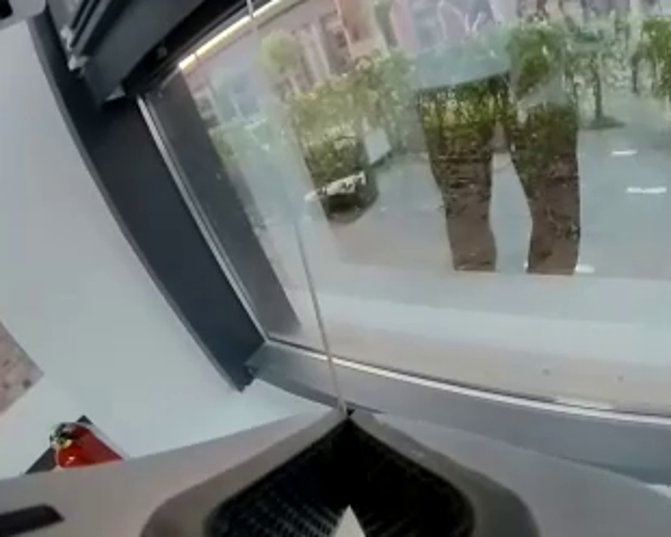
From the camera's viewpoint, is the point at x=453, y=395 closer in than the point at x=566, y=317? No
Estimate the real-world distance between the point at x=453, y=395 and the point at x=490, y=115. 396 mm
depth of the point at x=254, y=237 638 mm
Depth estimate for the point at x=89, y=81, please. 390 mm
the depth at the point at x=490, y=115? 280 mm
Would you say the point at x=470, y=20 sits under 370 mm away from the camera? Yes
